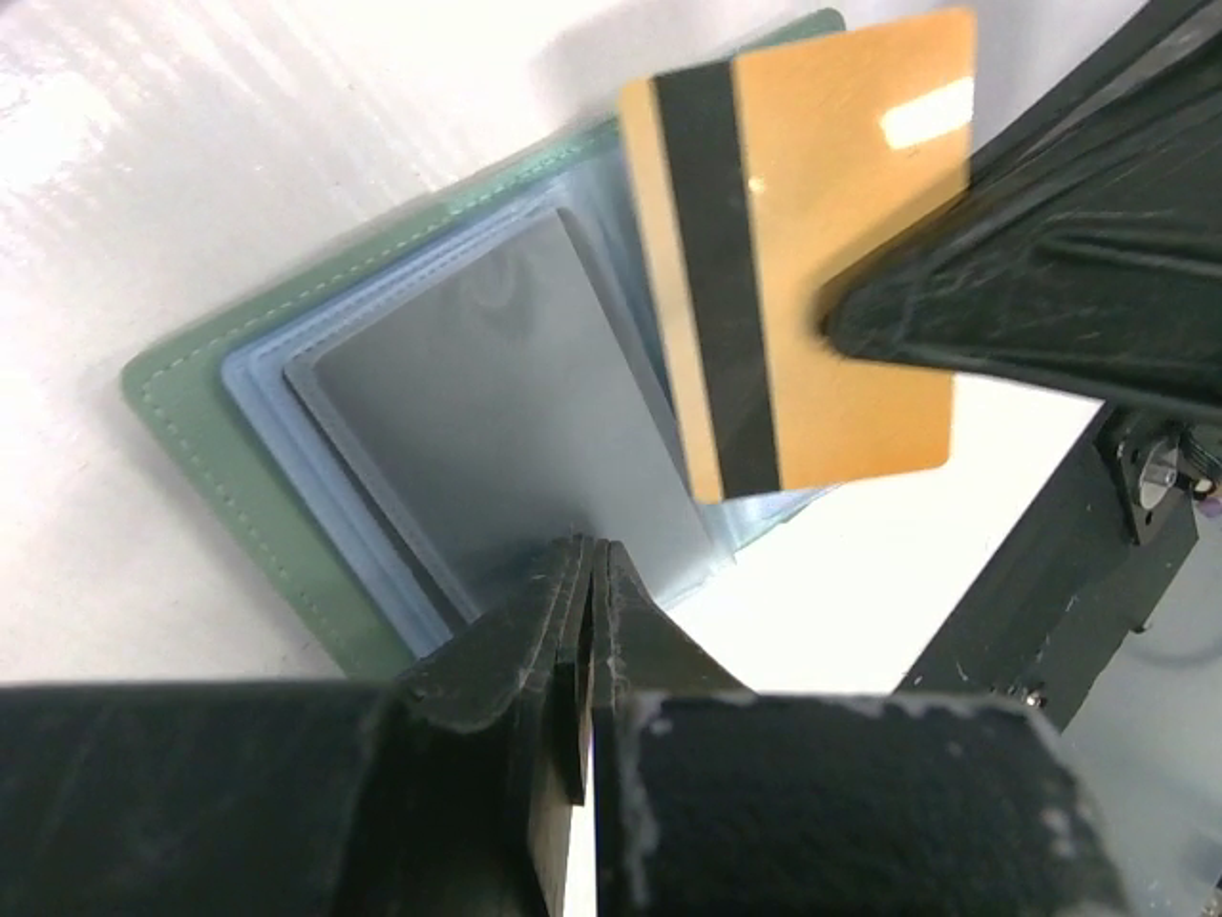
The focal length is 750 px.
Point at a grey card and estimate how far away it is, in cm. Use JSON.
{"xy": [485, 409], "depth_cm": 13.5}
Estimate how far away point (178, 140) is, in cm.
10.5
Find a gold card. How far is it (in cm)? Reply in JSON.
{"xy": [787, 161], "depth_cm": 12.1}
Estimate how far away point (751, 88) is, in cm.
11.6
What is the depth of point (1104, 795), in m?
0.374
